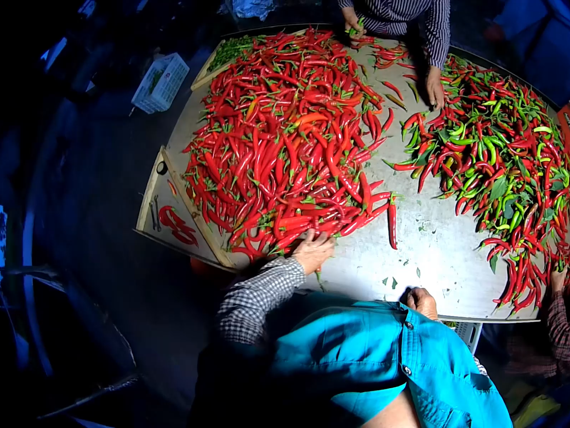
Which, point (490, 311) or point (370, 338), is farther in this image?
point (490, 311)

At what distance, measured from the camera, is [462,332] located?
0.832 meters

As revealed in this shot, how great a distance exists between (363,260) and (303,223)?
201mm

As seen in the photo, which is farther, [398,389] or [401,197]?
[401,197]

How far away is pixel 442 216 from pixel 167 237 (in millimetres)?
980

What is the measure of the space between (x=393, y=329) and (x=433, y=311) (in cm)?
31.5

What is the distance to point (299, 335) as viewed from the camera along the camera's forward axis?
0.260m

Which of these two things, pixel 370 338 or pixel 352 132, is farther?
pixel 352 132

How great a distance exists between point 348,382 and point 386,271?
0.462 metres

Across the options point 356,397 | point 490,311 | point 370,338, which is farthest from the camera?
point 490,311

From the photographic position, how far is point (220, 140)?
0.704 m

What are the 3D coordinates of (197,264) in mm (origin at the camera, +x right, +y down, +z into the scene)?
(-458, 257, 1050)

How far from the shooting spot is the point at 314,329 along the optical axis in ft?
0.867

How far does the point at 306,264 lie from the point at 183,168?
0.628 metres

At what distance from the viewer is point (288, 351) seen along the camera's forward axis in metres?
0.225

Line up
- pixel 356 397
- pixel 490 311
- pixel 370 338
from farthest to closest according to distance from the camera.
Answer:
pixel 490 311 > pixel 370 338 > pixel 356 397

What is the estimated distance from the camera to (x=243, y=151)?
0.663 metres

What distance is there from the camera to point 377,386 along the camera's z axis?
5.93 inches

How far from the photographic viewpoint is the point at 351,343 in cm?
21.2

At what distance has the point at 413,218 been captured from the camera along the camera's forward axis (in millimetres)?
568

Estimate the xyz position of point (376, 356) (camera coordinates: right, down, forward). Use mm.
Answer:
(97, 159, 190)

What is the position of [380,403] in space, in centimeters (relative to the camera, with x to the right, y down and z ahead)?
(7.8, 16.7, 12.4)

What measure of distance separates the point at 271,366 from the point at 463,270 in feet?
2.048
